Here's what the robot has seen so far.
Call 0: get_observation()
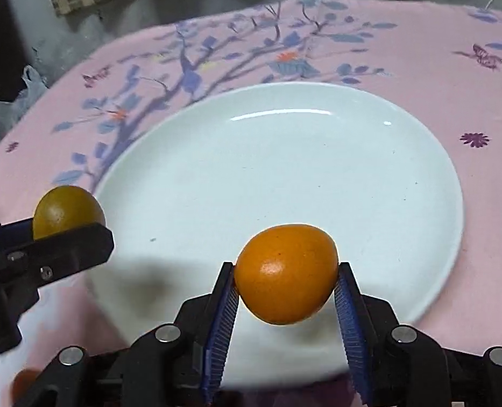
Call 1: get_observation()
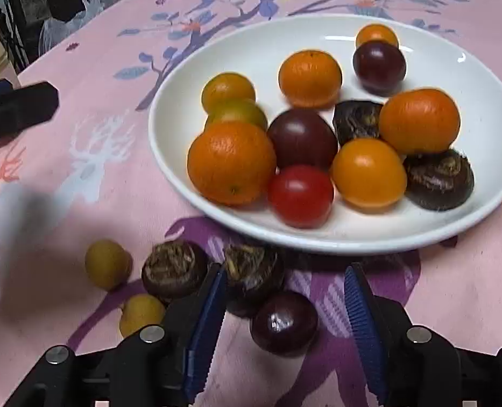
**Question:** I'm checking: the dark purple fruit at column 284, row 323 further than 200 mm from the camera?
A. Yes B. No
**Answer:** B

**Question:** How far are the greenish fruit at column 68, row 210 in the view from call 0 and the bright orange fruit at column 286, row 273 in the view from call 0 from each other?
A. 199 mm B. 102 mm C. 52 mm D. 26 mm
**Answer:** B

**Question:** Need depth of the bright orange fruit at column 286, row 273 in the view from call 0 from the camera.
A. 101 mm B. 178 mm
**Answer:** A

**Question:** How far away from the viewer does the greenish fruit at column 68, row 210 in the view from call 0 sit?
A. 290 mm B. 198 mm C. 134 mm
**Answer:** C

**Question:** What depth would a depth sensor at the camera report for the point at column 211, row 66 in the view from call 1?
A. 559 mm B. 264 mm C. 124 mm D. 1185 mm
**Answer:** B

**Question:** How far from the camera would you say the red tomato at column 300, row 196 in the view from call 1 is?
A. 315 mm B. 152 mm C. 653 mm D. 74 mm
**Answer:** B

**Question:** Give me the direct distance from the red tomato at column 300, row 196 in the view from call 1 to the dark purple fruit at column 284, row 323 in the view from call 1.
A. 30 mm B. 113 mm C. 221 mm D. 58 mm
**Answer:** D

